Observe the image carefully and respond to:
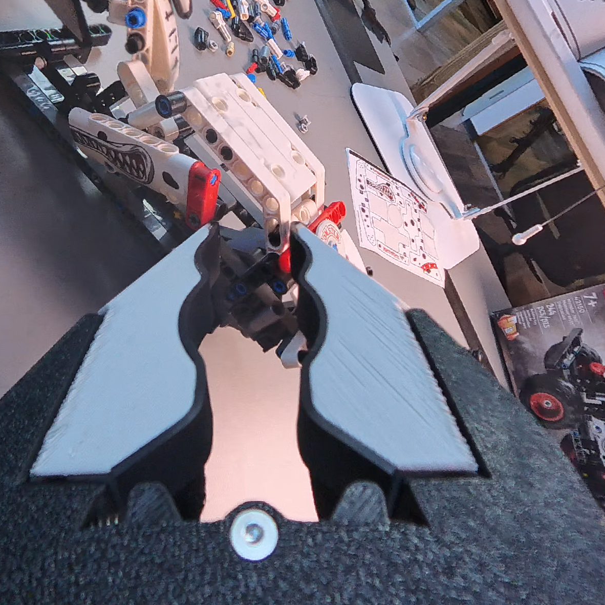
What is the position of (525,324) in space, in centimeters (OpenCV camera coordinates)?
(23.2, 1.9, 46.8)

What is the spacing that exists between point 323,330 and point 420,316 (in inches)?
0.90

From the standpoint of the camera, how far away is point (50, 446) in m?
0.064

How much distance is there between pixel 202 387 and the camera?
7.7cm

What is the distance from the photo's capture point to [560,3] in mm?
342

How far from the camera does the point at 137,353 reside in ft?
0.267

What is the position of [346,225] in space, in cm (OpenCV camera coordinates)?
(3.4, -6.6, 34.3)

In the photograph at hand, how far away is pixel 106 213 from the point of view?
0.186 metres

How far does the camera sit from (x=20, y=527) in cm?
5.5

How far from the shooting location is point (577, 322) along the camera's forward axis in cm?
43.8

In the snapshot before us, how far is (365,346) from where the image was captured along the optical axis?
8.9 centimetres

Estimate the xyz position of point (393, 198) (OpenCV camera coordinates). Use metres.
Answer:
(0.086, -0.104, 0.406)

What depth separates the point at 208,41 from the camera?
0.931 ft
